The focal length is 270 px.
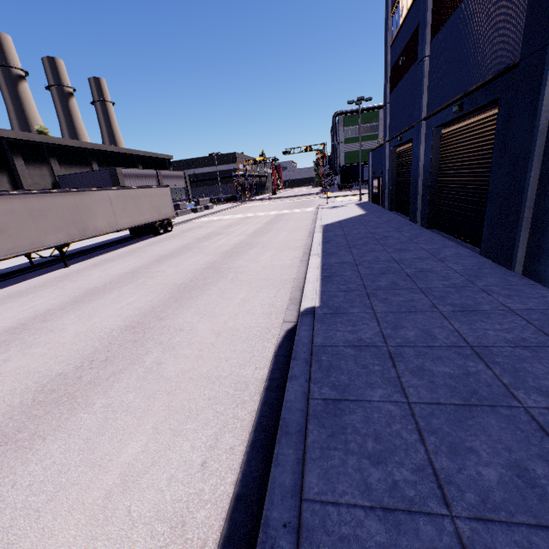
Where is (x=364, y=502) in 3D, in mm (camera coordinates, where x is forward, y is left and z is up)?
(2447, -807, -2030)

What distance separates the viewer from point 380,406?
3438 mm

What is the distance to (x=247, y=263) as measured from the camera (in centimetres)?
1161

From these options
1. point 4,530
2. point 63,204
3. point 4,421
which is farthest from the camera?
point 63,204

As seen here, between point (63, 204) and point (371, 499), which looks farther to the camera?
point (63, 204)

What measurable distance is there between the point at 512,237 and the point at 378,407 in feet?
21.3

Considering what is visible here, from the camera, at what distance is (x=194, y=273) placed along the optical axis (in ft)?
36.5

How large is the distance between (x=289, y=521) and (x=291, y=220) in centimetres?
2199

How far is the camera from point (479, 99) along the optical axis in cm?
848

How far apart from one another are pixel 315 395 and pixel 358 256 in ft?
22.8

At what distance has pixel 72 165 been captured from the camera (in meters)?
34.1

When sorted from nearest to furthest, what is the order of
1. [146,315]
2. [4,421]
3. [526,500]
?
[526,500]
[4,421]
[146,315]

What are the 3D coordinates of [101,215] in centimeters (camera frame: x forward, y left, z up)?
(1708, 1075, 366)

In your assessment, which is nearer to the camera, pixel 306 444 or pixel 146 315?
pixel 306 444

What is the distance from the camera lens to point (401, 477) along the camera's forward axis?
8.57ft

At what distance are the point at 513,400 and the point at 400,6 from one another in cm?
2242

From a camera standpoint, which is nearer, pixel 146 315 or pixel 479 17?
pixel 146 315

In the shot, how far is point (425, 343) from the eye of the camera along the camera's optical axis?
456cm

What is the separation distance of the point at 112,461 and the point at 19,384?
330cm

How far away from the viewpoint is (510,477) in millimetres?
2512

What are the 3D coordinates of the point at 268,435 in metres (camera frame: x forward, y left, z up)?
(3.44, 0.07, -2.01)

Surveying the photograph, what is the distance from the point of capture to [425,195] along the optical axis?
44.4 feet

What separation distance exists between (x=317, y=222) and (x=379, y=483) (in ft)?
56.2
